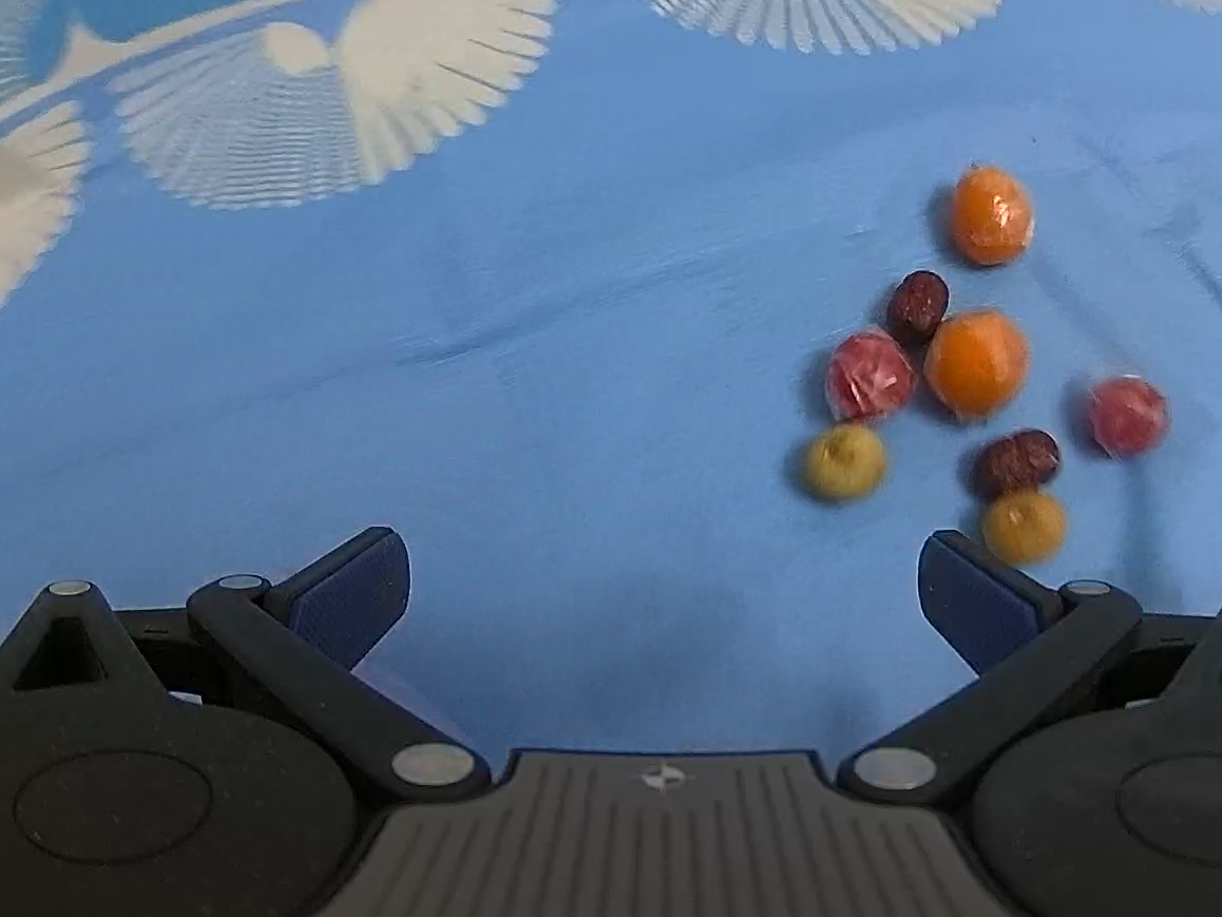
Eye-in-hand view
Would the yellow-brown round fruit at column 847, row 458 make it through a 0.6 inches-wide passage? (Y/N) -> N
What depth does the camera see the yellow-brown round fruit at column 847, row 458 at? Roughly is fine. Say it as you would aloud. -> ten inches
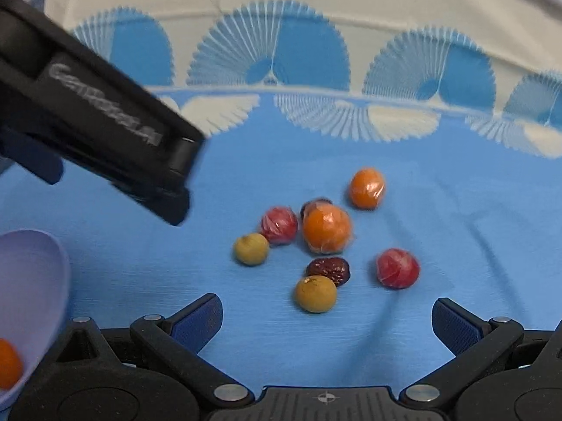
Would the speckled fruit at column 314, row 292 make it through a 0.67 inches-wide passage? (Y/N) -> N
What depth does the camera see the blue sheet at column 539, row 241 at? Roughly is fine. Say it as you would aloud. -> eleven inches
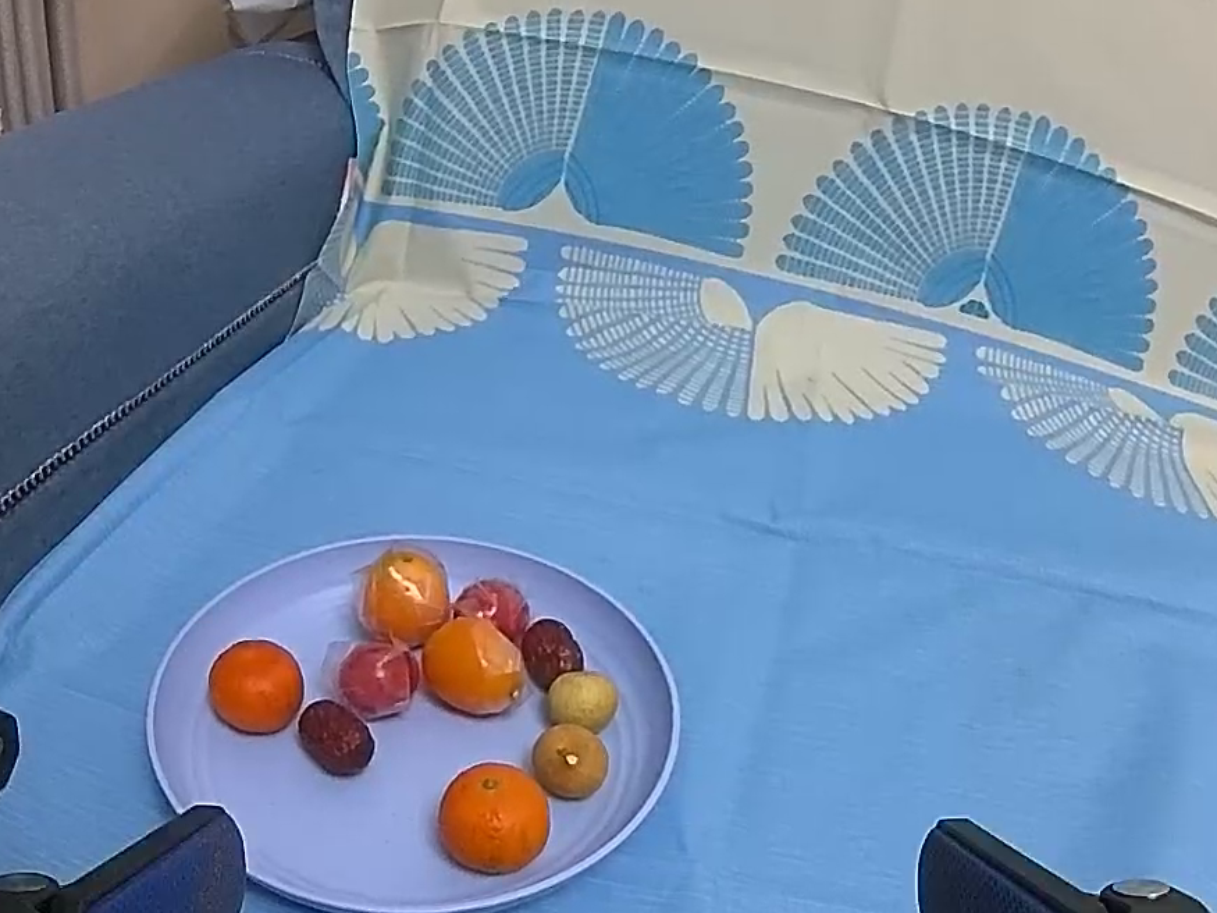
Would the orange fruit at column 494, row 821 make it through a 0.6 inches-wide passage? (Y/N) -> N
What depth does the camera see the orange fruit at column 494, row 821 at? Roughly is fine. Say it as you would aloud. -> thirteen inches
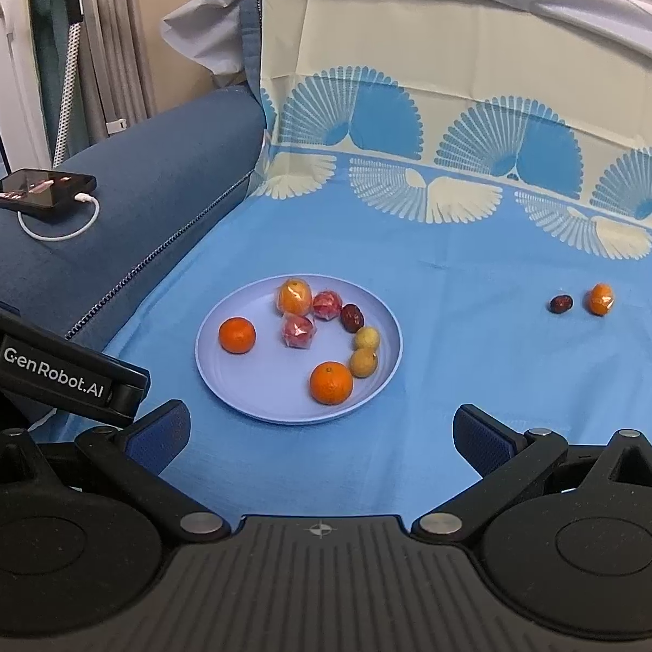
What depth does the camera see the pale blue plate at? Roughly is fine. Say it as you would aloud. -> fifteen inches
